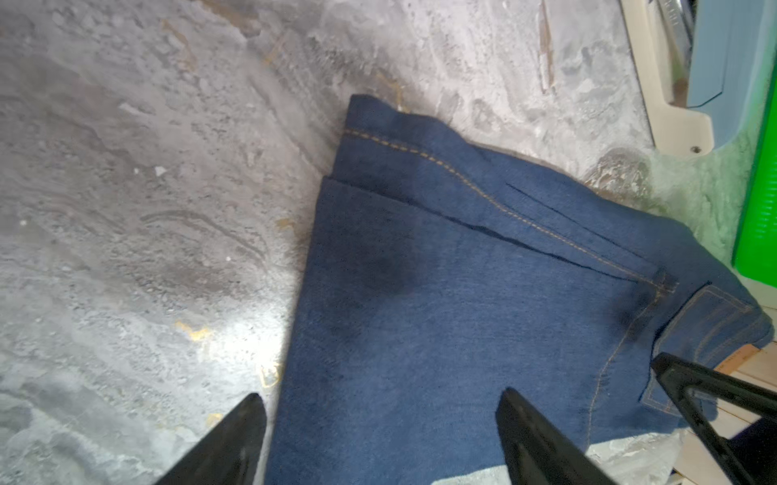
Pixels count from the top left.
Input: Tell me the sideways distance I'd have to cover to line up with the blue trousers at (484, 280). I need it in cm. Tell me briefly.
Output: Looks like 6.2cm to the right.
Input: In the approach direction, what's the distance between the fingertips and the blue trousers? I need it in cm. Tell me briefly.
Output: About 7.7cm.
